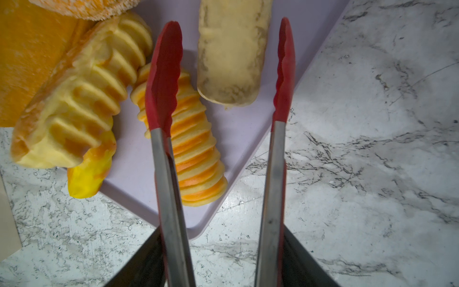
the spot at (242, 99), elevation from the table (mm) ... 45
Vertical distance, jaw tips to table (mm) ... 106
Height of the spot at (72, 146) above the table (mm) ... 95
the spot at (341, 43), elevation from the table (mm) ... 0
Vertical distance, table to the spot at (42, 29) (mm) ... 51
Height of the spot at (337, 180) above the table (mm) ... 0
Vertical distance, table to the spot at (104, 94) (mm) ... 75
